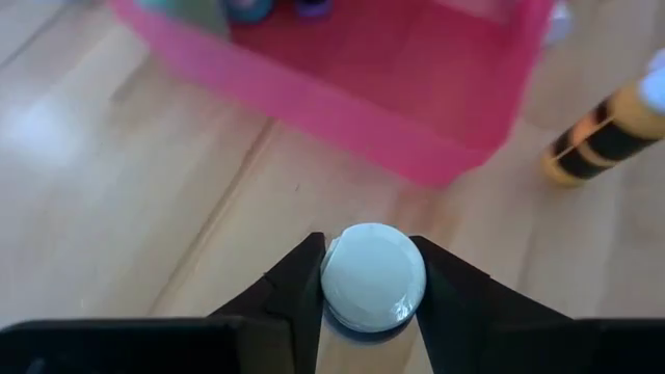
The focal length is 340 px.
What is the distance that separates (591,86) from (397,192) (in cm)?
17.8

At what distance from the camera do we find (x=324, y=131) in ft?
0.723

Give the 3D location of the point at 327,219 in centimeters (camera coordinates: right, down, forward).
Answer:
(-0.5, 1.9, 21.4)

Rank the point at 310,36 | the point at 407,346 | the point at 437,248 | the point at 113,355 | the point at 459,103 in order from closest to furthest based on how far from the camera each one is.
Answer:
the point at 113,355
the point at 437,248
the point at 407,346
the point at 459,103
the point at 310,36

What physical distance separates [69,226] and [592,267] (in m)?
0.327

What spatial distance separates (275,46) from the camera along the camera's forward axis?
0.869 feet

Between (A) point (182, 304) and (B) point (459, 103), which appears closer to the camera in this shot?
(A) point (182, 304)

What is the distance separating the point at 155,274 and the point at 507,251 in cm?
21.5

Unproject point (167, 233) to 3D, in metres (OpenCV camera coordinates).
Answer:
(-0.105, 0.027, 0.209)

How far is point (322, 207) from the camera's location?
8.54 inches

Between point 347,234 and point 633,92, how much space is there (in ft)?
0.550

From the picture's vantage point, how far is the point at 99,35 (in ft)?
0.878

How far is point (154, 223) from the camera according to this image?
21.1 cm

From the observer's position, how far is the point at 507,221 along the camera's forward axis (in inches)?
8.43

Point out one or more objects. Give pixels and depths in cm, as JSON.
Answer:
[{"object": "pink tray", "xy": [416, 136], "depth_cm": 16.6}, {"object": "small paint bottle", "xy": [373, 281], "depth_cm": 8.6}]

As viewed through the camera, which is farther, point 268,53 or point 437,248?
point 268,53

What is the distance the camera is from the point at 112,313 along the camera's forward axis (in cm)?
19.2

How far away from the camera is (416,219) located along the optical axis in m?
0.214
